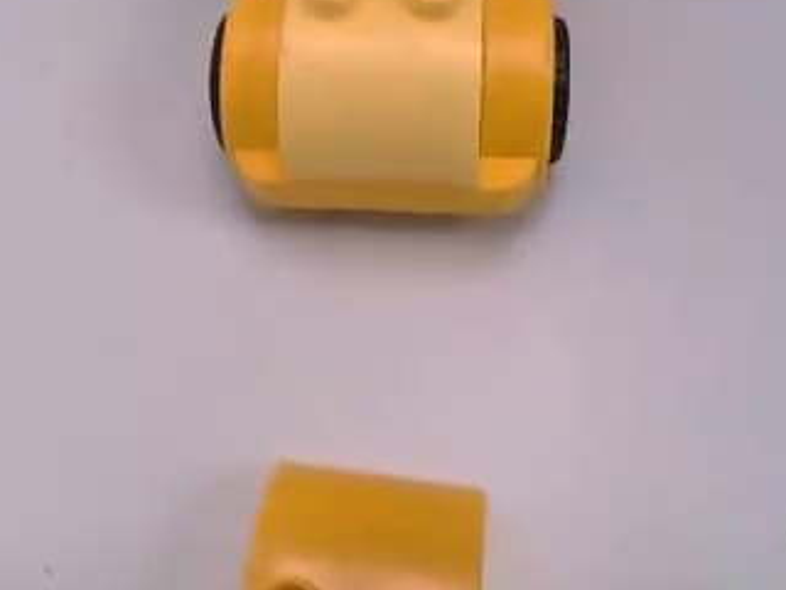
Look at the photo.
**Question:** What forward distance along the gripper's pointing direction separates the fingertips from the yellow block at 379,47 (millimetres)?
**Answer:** The yellow block at 379,47 is 73 mm ahead.

